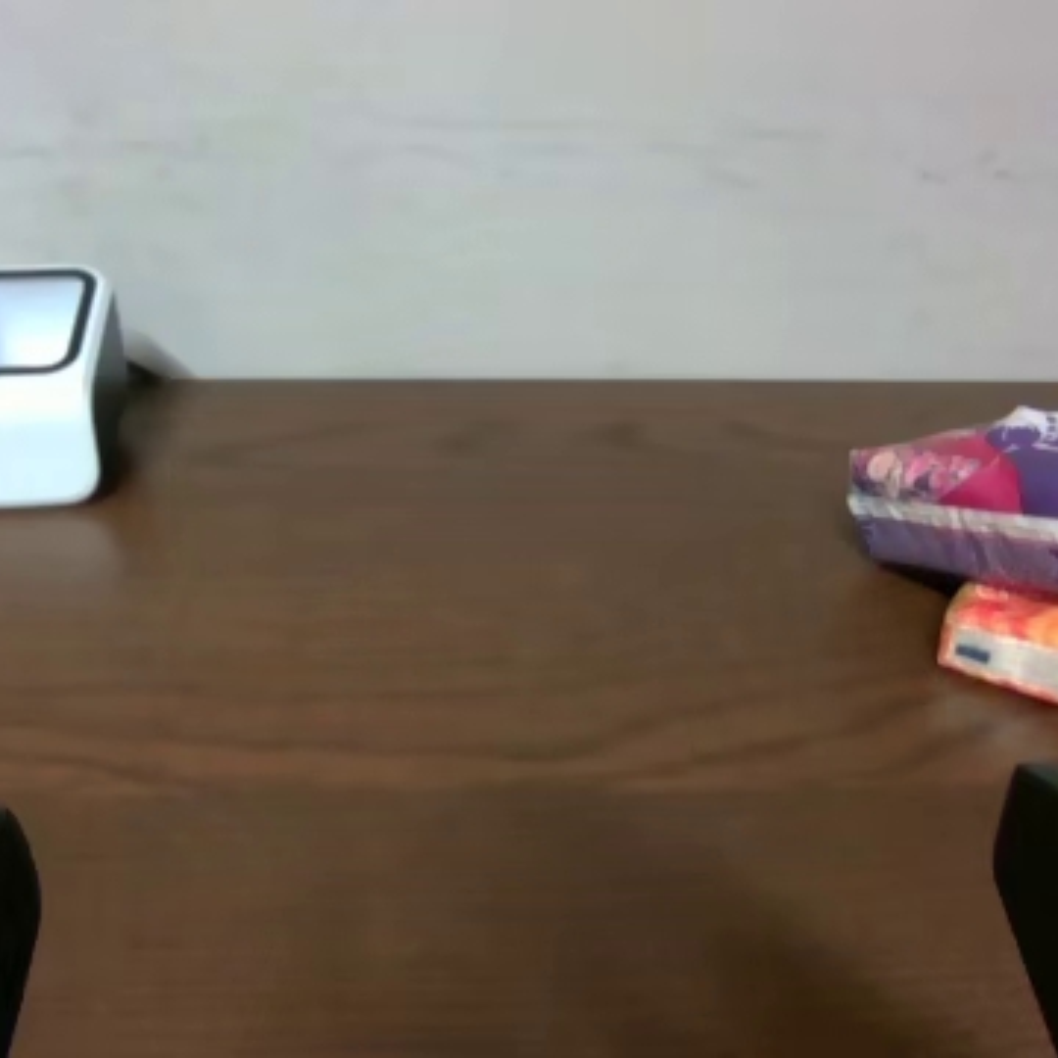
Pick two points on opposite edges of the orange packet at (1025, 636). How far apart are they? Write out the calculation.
Actual size ~ 3.8 cm
Edges: (1012, 689), (1037, 593)
Apparent size = sqrt((1037 - 1012)**2 + (689 - 593)**2) = 99 px
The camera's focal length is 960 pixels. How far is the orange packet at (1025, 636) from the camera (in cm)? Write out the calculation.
Distance = focal length * actual size / apparent size = 960 * 3.8 / 99 = 36.8 cm
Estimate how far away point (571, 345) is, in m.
0.604
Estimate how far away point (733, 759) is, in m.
0.337
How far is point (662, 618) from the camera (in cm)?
40.7
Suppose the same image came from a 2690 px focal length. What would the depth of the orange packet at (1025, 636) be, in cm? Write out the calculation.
Distance = focal length * actual size / apparent size = 2690 * 3.8 / 99 = 103.3 cm
